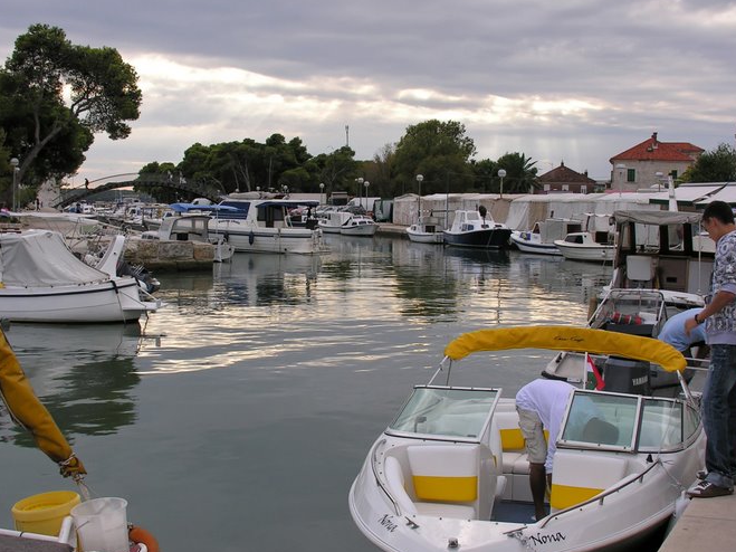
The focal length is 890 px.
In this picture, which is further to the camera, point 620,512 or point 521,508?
point 521,508

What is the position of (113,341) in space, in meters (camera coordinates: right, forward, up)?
(-6.62, 22.87, -1.70)

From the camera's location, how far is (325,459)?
12.4 meters

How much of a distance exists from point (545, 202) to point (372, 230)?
17.2 meters

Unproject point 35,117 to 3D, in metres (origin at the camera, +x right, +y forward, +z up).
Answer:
(-26.63, 70.23, 12.64)

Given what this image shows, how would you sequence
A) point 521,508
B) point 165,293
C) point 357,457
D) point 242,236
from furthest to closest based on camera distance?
point 242,236
point 165,293
point 357,457
point 521,508

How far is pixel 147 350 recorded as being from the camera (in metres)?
21.6

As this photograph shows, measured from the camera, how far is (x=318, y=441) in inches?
525

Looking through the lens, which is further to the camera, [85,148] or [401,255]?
[85,148]

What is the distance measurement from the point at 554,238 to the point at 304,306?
103ft

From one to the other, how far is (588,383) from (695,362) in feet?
8.23

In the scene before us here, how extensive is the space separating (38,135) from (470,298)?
160 feet

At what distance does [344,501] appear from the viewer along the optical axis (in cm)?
1077

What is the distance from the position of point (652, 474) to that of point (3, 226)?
40.1 metres

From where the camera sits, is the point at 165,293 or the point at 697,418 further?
the point at 165,293

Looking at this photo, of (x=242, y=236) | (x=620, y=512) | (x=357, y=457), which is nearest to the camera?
(x=620, y=512)

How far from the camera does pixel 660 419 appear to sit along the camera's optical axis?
8534 millimetres

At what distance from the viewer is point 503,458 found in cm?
940

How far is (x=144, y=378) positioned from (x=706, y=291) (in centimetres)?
1369

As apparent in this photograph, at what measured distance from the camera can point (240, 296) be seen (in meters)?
33.2

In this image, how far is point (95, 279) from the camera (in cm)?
2530

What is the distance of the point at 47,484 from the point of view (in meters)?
11.4

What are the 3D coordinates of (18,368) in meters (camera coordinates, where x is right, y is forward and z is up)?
(-2.74, 6.86, -0.72)
